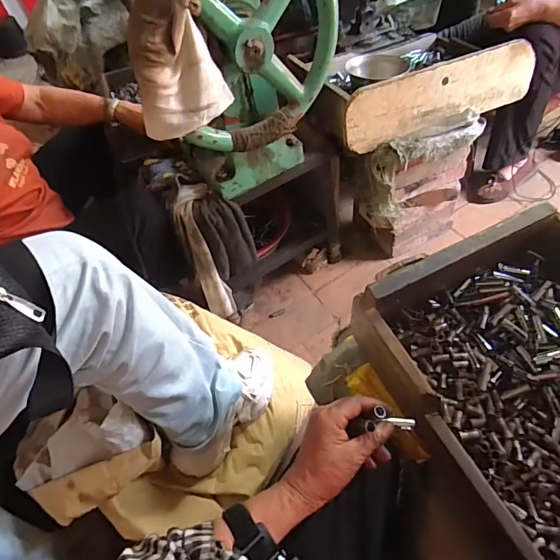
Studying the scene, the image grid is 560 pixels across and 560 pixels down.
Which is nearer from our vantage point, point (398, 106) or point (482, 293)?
point (482, 293)

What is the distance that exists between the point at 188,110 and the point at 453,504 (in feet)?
2.098

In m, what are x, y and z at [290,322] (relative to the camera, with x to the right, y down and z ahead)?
(0.028, 0.113, 1.144)

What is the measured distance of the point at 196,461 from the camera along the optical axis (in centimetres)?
72.8

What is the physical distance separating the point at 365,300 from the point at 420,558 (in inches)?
11.66

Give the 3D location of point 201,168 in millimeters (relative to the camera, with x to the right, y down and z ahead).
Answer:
(-170, -244, 907)

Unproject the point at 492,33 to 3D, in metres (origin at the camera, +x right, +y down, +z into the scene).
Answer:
(0.555, -0.647, 1.061)

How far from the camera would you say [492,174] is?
1.285 m

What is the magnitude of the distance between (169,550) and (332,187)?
0.890 m

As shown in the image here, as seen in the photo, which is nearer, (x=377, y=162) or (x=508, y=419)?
(x=508, y=419)

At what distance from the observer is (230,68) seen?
0.670 m

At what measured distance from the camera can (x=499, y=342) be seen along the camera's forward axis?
21.35 inches

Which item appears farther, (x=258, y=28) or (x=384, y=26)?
(x=384, y=26)

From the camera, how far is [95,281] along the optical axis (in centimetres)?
46.2

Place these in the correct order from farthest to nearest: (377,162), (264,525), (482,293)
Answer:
(377,162) > (482,293) > (264,525)

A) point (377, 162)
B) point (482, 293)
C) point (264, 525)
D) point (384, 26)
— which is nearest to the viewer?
point (264, 525)

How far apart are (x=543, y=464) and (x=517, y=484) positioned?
0.041 metres

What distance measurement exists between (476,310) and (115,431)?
1.696 feet

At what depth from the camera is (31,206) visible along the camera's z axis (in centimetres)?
85.6

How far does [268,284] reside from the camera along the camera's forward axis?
1229 mm

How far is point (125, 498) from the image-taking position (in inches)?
26.42

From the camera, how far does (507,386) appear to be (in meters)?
0.525

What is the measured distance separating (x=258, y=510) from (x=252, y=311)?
2.563ft
